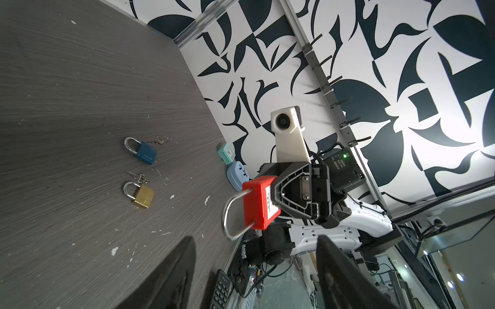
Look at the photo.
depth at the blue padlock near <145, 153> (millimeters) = 353
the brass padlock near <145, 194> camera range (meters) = 0.321
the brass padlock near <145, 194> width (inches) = 1.3
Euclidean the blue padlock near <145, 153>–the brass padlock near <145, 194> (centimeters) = 8.0
